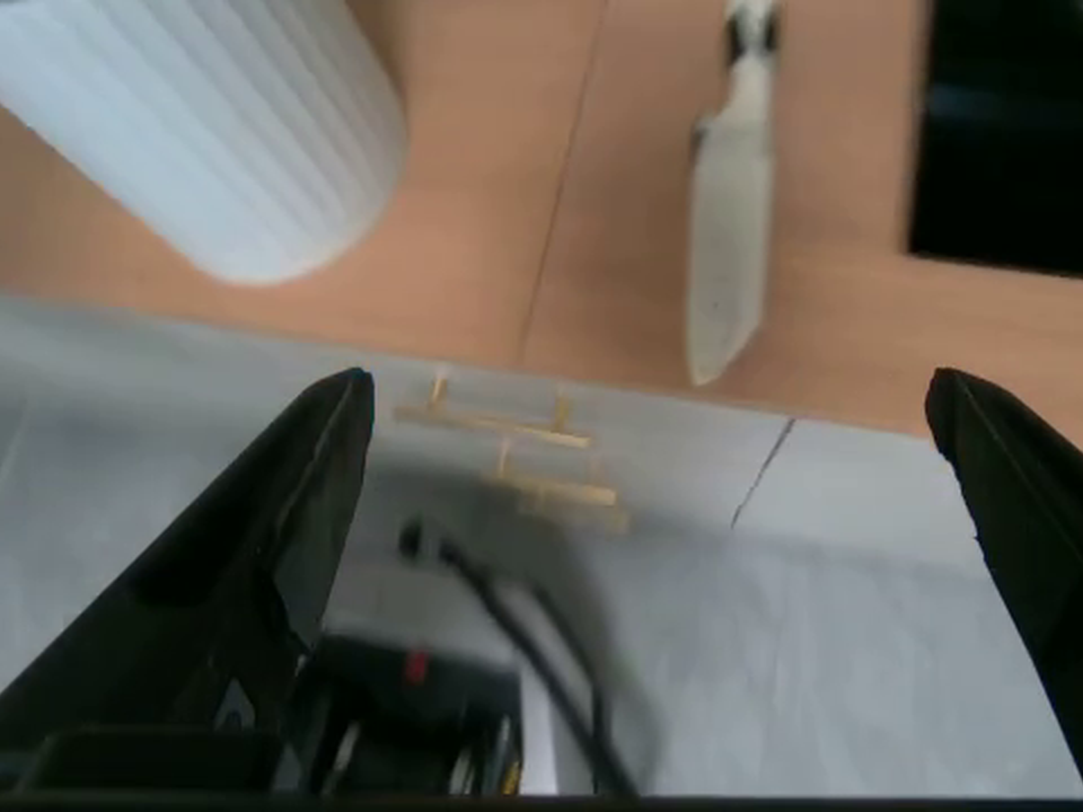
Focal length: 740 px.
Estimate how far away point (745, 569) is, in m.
1.146
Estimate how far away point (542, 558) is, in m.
1.197
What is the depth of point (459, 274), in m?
0.435
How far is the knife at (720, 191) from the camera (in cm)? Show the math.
Actual size: about 4.7 cm
Edges: (692, 190), (773, 194)
Size in the image = sqrt((773 - 692)^2 + (194 - 190)^2) = 81 px
Distance = focal length * actual size / size in the image = 740 * 4.7 / 81 = 42.9 cm
